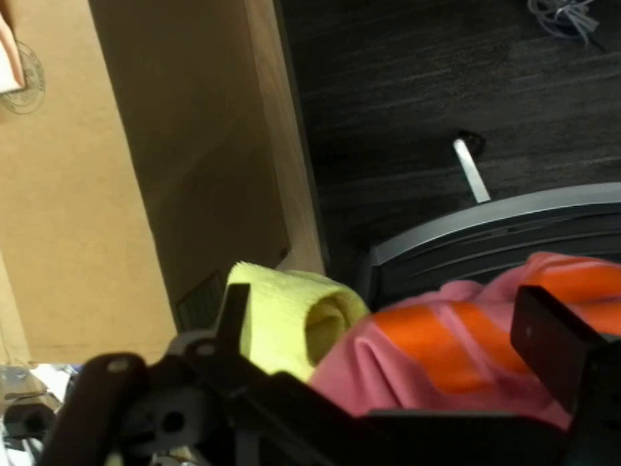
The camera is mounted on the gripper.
Prompt: Compare the pink shirt at (x=369, y=371) with the point at (x=381, y=231): which one is closer to the camera? Reply in plain English.
Response: Looking at the pink shirt at (x=369, y=371) and the point at (x=381, y=231), the camera sits closer to the pink shirt at (x=369, y=371).

Prompt: The point at (x=164, y=165) is how far from the camera (centimeters)? Reply in plain English.
Response: From the viewpoint of this photo, the point at (x=164, y=165) is 37 cm away.

Prompt: What's the 3D distance the pink shirt at (x=369, y=371) to the point at (x=381, y=231) (centimeters)? Reply in plain English.
Response: Taking depth into account, the pink shirt at (x=369, y=371) and the point at (x=381, y=231) are 116 cm apart.

Prompt: What distance is the point at (x=605, y=50) from the camera at (centimeters)? Reply in plain English.
Response: The point at (x=605, y=50) has a depth from the camera of 108 cm.

Prompt: Quick one: depth of the point at (x=269, y=110) (centimeters)? Reply in plain English.
Response: Along the camera's viewing axis, the point at (x=269, y=110) is 57 cm out.

Prompt: In this picture, how far from the camera is the point at (x=518, y=443) (centimeters)? Reply in plain English.
Response: In camera coordinates, the point at (x=518, y=443) has a depth of 9 cm.

Prompt: Which is closer to where the photo was taken from, the point at (x=69, y=69) or the point at (x=466, y=71)? Reply in plain English.
Response: Of the point at (x=69, y=69) and the point at (x=466, y=71), nearest the camera position is the point at (x=69, y=69).

